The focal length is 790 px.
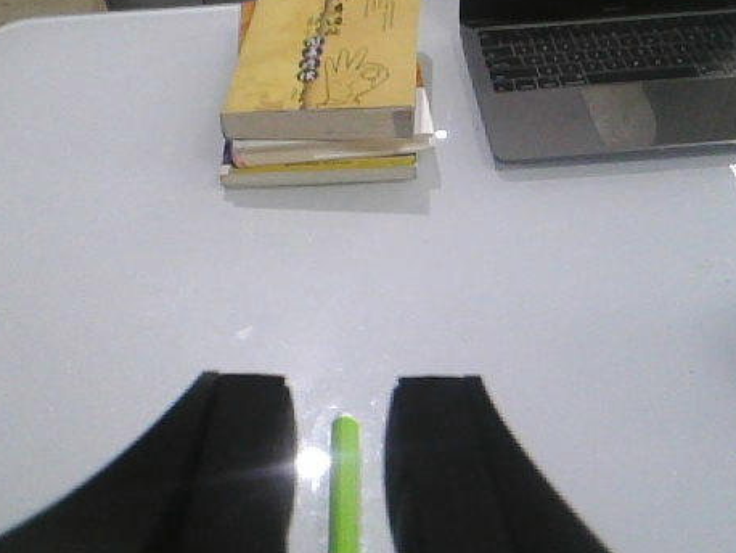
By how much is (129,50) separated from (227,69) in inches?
4.34

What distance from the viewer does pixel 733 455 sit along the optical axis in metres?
0.443

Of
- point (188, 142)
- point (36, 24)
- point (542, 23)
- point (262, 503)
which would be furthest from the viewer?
point (36, 24)

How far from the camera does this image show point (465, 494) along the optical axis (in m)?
0.089

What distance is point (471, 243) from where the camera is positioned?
1.842ft

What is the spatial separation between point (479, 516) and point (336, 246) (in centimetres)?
48.3

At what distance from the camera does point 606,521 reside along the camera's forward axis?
1.377ft

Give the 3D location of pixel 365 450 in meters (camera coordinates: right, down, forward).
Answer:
(-0.002, 0.099, 0.451)

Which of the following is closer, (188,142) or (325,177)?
(325,177)

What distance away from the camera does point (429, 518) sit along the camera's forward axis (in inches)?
3.33

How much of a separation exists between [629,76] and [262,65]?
313 millimetres

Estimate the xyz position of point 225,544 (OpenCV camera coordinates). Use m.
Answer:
(-0.015, 0.028, 0.084)

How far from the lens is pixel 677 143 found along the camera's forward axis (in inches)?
24.20

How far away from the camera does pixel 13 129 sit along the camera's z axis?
0.677m

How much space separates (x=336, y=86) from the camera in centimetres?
58.9

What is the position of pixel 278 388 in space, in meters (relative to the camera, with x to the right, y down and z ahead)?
(-0.013, 0.016, 0.113)

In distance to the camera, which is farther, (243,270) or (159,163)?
(159,163)

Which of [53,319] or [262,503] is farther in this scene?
[53,319]

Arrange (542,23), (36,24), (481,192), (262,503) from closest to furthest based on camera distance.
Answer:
(262,503)
(481,192)
(542,23)
(36,24)

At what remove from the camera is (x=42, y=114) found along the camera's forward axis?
69.0 centimetres

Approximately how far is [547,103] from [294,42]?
0.215 meters

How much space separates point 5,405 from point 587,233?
1.316 feet

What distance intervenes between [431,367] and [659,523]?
5.88 inches
